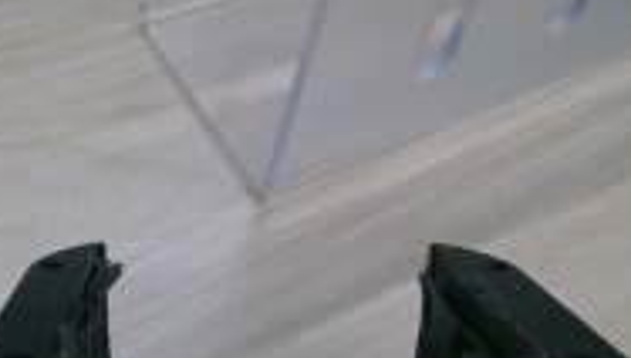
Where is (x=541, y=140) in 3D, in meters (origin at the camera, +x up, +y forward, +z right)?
(0.009, 0.205, 0.058)

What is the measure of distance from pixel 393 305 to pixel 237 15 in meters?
0.092

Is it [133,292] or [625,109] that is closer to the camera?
[133,292]

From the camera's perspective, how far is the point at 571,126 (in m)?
0.211

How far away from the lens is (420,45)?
0.150m

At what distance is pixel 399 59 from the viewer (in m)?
0.149

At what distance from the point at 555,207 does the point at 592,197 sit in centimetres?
1.2

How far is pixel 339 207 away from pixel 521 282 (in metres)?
0.084

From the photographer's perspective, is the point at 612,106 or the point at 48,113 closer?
the point at 48,113

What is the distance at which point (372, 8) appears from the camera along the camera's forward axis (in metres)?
0.131

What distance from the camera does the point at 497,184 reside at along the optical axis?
19.2 cm

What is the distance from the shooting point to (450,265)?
0.331ft

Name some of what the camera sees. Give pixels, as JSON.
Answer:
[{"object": "clear plastic rack", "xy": [403, 35]}]

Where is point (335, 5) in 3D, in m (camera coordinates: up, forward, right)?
(0.028, 0.124, 0.003)

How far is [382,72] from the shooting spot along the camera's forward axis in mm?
150

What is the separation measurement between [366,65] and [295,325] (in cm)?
5.5

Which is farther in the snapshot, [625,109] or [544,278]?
[625,109]

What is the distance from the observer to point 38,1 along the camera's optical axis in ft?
0.643
